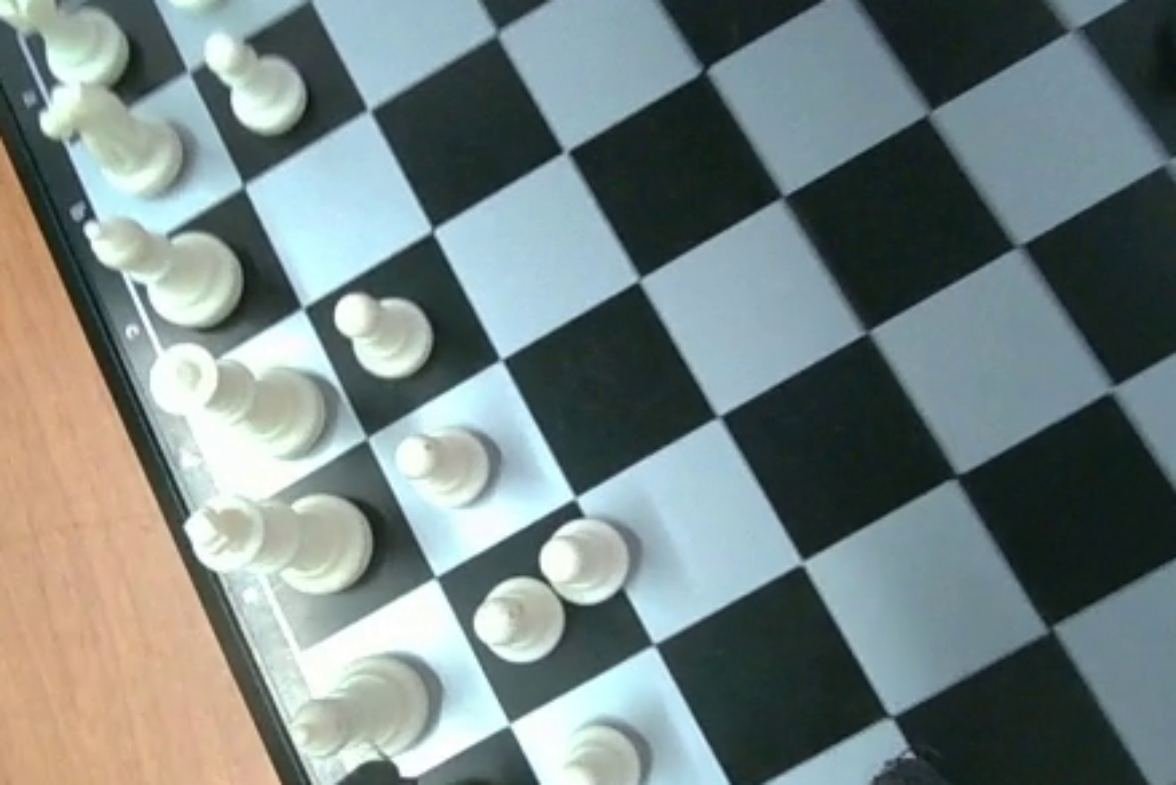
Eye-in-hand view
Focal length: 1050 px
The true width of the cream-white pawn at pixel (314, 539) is 1.3 centimetres.
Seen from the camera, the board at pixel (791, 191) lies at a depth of 20.5 centimetres.
